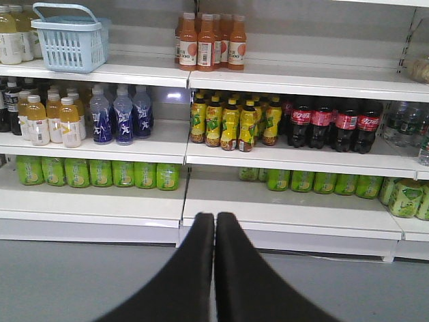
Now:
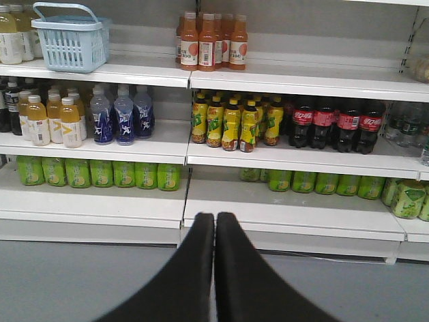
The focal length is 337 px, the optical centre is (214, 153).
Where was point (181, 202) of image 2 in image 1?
[180, 202]
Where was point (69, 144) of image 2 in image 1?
[68, 144]
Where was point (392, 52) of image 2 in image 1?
[390, 52]
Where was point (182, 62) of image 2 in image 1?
[181, 62]
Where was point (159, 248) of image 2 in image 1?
[158, 247]
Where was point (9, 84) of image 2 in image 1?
[8, 84]
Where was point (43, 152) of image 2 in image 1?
[42, 152]
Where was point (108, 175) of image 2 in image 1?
[107, 175]
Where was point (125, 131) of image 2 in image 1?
[124, 131]
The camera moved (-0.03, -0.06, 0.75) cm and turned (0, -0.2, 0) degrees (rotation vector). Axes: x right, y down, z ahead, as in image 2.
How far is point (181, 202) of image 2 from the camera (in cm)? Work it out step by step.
Match in image 1: (180, 202)
Lens distortion: small
With the camera's turn undone = (180, 202) rotated by (0, 0.2, 0) degrees = (181, 202)
Shift in x = 181 - 181 = 0 px, too small to triangulate
Depth by eye: about 143.2 cm
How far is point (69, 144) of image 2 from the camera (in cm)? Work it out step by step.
Match in image 1: (68, 144)
Lens distortion: small
With the camera's turn undone = (68, 144) rotated by (0, 0.2, 0) degrees = (69, 144)
Shift in x = 69 - 69 = 0 px, too small to triangulate
Depth by eye: about 126.0 cm
